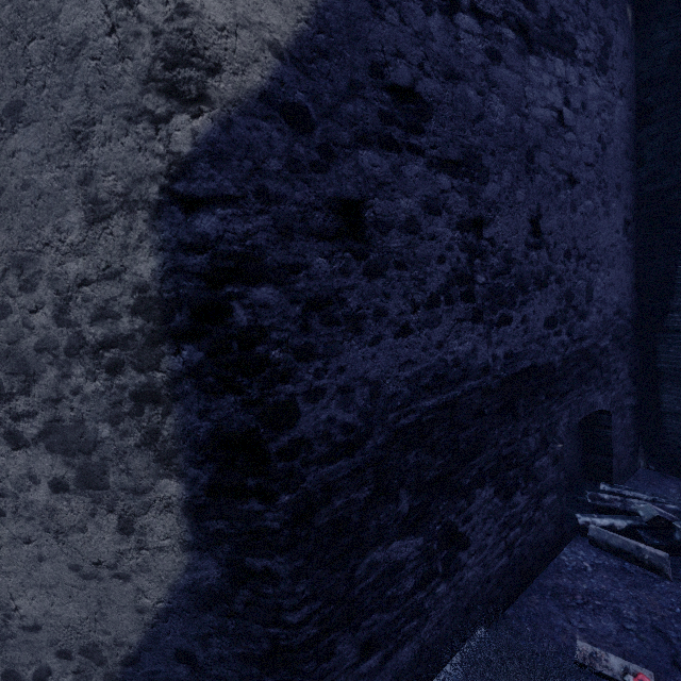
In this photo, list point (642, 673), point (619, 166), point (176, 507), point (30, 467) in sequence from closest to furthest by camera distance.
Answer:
point (176, 507) → point (30, 467) → point (642, 673) → point (619, 166)

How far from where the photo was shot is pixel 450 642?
9.91 feet

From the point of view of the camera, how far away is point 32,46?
1.95 meters

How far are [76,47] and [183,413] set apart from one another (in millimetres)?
2161

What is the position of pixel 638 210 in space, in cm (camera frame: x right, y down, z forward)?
(437, -191, 498)

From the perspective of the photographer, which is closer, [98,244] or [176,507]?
[98,244]

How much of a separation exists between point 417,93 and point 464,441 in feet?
9.38

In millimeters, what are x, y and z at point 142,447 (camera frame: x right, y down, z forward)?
(-1282, 691, 2199)

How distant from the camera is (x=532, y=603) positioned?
354 cm

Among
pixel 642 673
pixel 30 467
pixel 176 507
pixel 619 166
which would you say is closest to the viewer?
pixel 176 507

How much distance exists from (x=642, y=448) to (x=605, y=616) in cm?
330

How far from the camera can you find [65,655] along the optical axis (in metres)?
2.57

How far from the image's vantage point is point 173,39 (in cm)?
181

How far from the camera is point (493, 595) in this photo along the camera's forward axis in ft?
11.0

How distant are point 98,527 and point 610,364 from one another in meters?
5.95

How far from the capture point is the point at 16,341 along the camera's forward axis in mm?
2248

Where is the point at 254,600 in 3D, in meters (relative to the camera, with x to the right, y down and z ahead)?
(-0.56, 1.70, 2.22)

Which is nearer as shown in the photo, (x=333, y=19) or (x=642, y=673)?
(x=333, y=19)

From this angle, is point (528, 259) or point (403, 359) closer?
point (403, 359)

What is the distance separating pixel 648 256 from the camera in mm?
4992

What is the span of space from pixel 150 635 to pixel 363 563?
62.3 inches

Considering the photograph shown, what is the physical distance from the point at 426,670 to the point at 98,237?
4104mm

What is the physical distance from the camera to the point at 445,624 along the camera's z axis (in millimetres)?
2967
